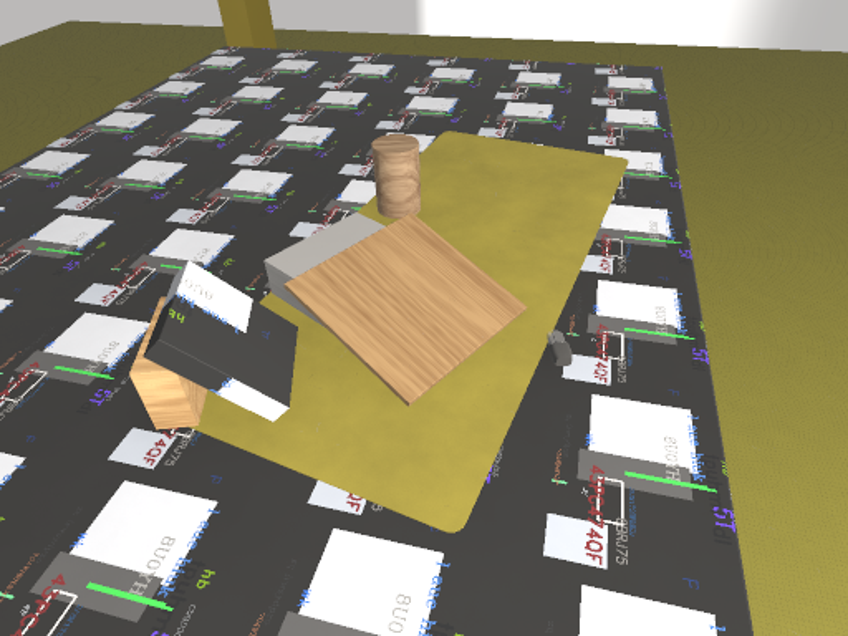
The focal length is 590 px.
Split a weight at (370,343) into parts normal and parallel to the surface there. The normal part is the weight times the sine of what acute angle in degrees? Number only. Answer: 72
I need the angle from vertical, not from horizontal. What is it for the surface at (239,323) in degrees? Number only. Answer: 44
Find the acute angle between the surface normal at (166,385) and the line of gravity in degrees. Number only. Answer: 90
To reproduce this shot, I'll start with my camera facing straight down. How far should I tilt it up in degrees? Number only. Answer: 50
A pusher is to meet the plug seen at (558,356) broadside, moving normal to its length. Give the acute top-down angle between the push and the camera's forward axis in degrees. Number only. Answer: 86
